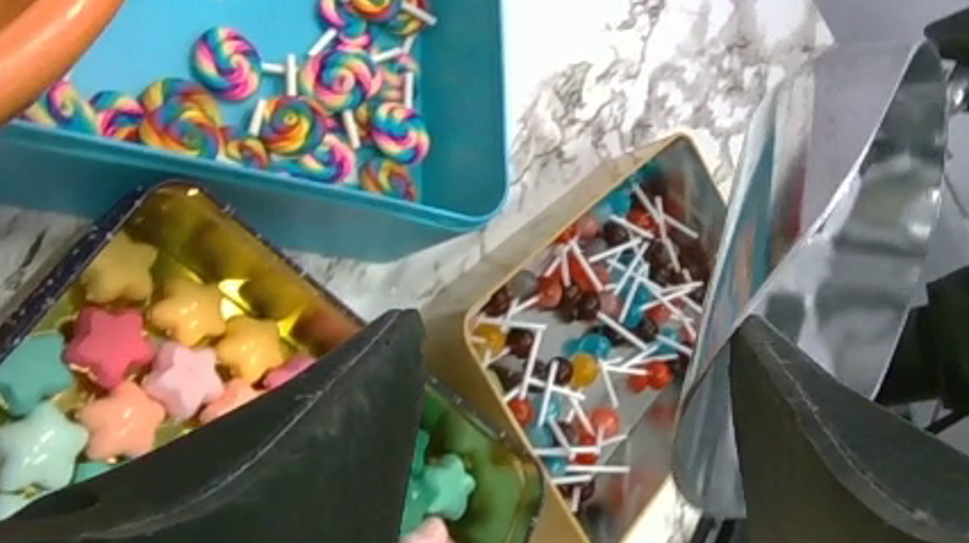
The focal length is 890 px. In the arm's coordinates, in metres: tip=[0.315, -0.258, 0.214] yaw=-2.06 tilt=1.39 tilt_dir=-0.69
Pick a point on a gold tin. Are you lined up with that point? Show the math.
Gold tin: at (453, 362)
Going straight down, the gripper lands at: (136, 462)
Error right in the image: about 0.089 m
Error up in the image: about 0.042 m
Image right, in the arm's axes = (cos(yaw), sin(yaw)) = (cos(-2.06), sin(-2.06)) = (-0.470, -0.883)
Image up, in the arm's axes = (-sin(yaw), cos(yaw)) = (0.883, -0.470)
Move = error right * image right + error up * image up = 0.089 * (-0.470, -0.883) + 0.042 * (0.883, -0.470) = (-0.005, -0.098) m
New position = tip + move = (0.315, -0.258) + (-0.005, -0.098) = (0.310, -0.356) m
Length of the move = sqrt((-0.005)^2 + (-0.098)^2) = 0.098 m
Lined up (within 0.02 m)? 0.098 >= 0.02, so no
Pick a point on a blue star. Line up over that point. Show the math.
Blue star: at (32, 373)
Going straight down, the gripper lands at: (136, 462)
Error right in the image: about -0.038 m
Error up in the image: about 0.017 m
Image right, in the arm's axes = (cos(yaw), sin(yaw)) = (cos(-2.06), sin(-2.06)) = (-0.470, -0.883)
Image up, in the arm's axes = (-sin(yaw), cos(yaw)) = (0.883, -0.470)
Move = error right * image right + error up * image up = -0.038 * (-0.470, -0.883) + 0.017 * (0.883, -0.470) = (0.033, 0.026) m
New position = tip + move = (0.315, -0.258) + (0.033, 0.026) = (0.348, -0.232) m
Length of the move = sqrt(0.033^2 + 0.026^2) = 0.042 m
Lined up already (within 0.02 m)? 0.042 >= 0.02, so no
